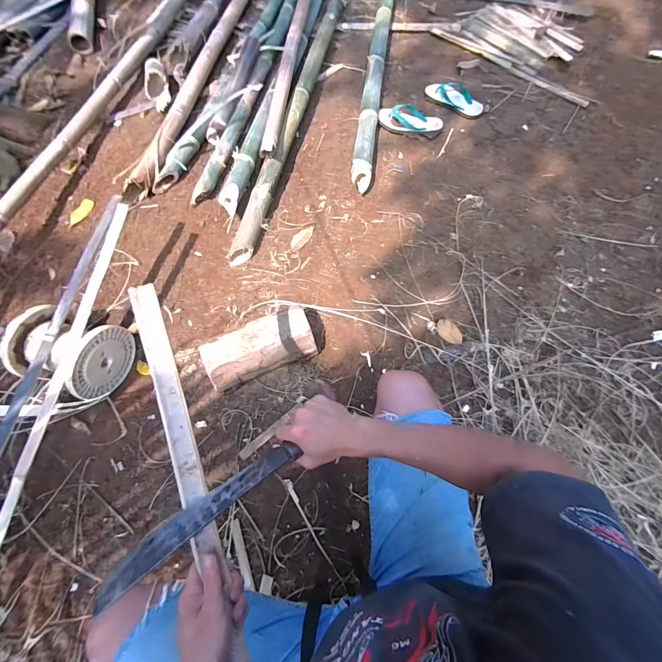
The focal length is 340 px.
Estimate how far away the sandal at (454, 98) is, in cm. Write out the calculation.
Edges: (428, 85), (483, 112)
True span ≈ 24.4 cm
Span in the image = √((483 - 428)² + (112 - 85)²) = 61 px
Distance = focal length · true span / span in the image = 340 · 24.4 / 61 = 136.0 cm
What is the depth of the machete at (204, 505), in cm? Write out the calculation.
Edges: (93, 614), (332, 395)
True span ≈ 44.1 cm
Span in the image = √((332 - 93)² + (614 - 395)²) = 324 px
Distance = focal length · true span / span in the image = 340 · 44.1 / 324 = 46.3 cm
